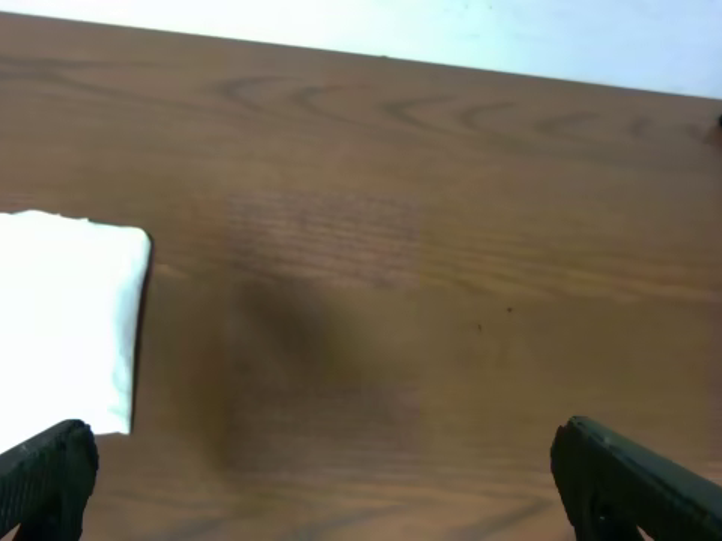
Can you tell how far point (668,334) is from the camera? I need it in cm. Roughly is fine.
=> Maybe 49 centimetres.
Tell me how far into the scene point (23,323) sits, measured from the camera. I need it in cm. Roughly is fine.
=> Estimated at 32 centimetres.
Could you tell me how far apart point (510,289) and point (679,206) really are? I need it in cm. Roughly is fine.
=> ~27 centimetres
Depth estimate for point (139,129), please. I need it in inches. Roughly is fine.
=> I'd estimate 19 inches.
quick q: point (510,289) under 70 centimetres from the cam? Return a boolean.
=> True
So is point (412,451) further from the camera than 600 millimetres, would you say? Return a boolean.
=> False
